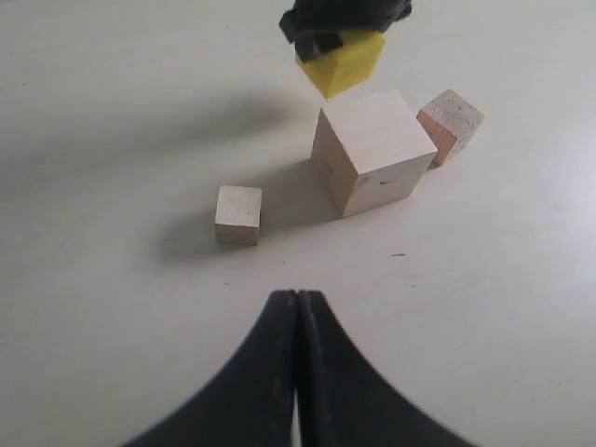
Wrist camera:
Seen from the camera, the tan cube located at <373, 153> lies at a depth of 39.5 centimetres.
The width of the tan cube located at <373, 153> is 10.1 centimetres.
